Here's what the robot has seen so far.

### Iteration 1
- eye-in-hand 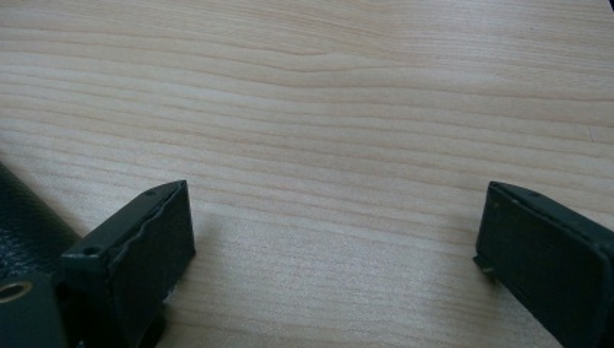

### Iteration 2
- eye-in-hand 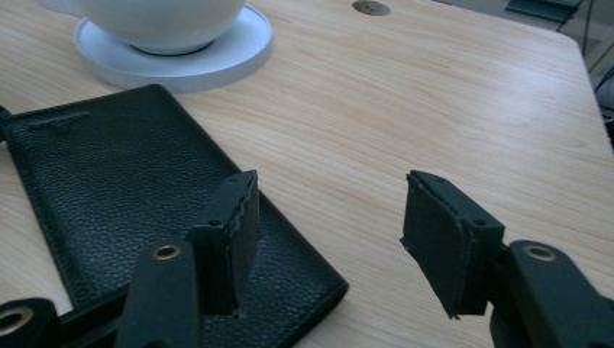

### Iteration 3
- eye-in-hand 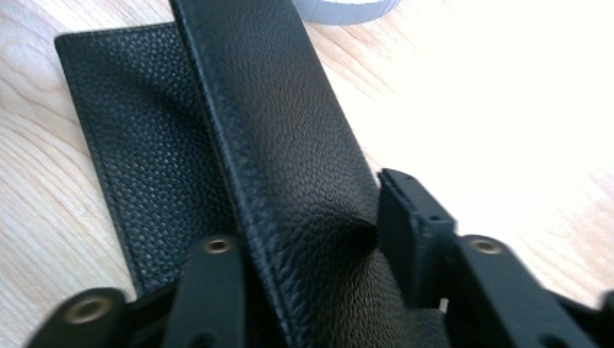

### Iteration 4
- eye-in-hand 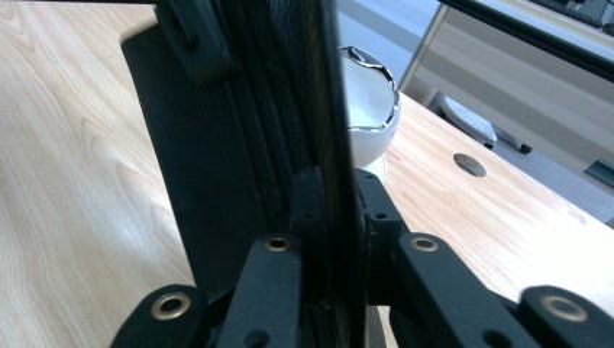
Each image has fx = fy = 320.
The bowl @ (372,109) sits 267 mm from the camera.
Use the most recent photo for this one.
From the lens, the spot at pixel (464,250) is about 314 mm away.
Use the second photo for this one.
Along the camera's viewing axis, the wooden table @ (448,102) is 270 mm out.
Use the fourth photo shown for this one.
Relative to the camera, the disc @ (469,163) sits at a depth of 446 mm.
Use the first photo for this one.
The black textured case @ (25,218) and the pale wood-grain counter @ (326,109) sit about 97 mm from each other.
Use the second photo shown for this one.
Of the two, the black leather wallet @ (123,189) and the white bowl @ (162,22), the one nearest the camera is the black leather wallet.
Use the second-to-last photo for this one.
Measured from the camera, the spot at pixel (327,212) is 83 mm away.
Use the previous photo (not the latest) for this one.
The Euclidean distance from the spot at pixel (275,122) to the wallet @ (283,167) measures 14 mm.
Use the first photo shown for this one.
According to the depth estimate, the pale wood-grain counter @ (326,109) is 122 mm from the camera.
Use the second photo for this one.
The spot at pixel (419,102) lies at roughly 266 mm from the camera.
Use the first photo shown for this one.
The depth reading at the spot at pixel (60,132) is 118 mm.
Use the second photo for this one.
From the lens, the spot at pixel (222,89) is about 253 mm away.
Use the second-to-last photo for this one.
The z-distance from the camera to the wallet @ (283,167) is 78 mm.
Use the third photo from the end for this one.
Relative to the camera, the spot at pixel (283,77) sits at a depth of 273 mm.
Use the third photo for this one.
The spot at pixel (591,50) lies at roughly 267 mm from the camera.
